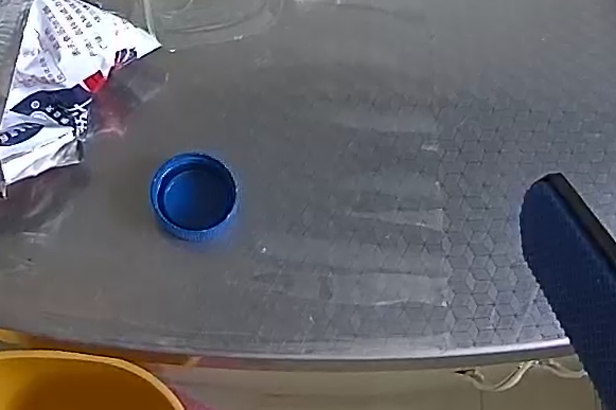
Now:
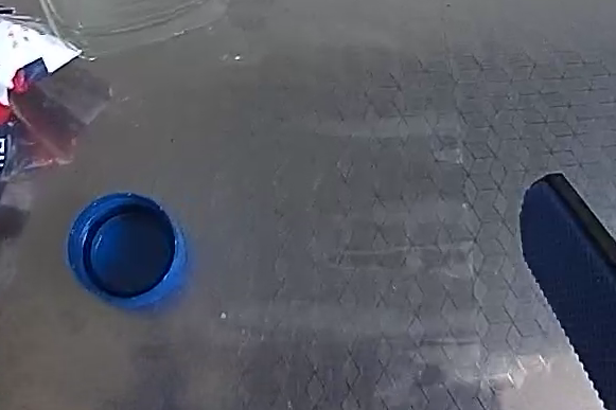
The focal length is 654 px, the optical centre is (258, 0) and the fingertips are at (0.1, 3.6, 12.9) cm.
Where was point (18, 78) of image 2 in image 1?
[117, 59]
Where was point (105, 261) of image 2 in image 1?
[175, 203]
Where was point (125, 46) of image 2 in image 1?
[185, 44]
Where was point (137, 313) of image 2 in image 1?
[199, 244]
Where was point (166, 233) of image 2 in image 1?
[227, 185]
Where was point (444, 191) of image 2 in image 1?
[424, 171]
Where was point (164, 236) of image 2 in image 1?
[225, 187]
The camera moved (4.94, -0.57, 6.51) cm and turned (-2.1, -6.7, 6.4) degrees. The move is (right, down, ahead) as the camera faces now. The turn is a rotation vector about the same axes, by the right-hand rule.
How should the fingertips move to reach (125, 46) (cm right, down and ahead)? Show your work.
In image 1: (185, 44)
Lens distortion: small
With the camera's turn undone = (185, 44) rotated by (2.1, 6.7, -6.4) degrees = (266, 23)
Shift in x = 266 - 125 = 141 px
Pixels from centre = 266 - 258 = 8 px
Depth = (focal length · move right - pixels from centre · move ahead) / shift = (654 · 4.94 - 8 · 6.51) / 141 = (3230.76 - 52.08) / 141 = 3178.68 / 141 = 22.5 cm
Right of the camera = (x - centre x) · depth / focal length = (125 - 258) · 22.5 / 654 = -4.6 cm
Down from the camera = (y - centre y) · depth / focal length = (46 - 0) · 22.5 / 654 = 1.6 cm
From the fingertips = (right, down, depth) - fingertips = (-4.6, 1.6, 22.5) - (0.1, 3.6, 12.9) = (-4.7, -2.0, 9.6) cm
Between the fingers? no
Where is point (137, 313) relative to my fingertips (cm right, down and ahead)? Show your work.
In image 1: (199, 244)
Lens distortion: significant, but it mostly cancels in the depth
With the camera's turn undone = (199, 244) rotated by (2.1, 6.7, -6.4) degrees = (302, 218)
Shift in x = 302 - 137 = 165 px
Pixels from centre = 302 - 258 = 44 px
Depth = (focal length · move right - pixels from centre · move ahead) / shift = (654 · 4.94 - 44 · 6.51) / 165 = (3230.76 - 286.44) / 165 = 2944.32 / 165 = 17.8 cm
Right of the camera ≈ -3.6 cm
Down from the camera ≈ 9.4 cm
From the fingertips = (right, down, depth) - fingertips = (-3.6, 9.4, 17.8) - (0.1, 3.6, 12.9) = (-3.7, 5.8, 4.9) cm
Between the fingers? no
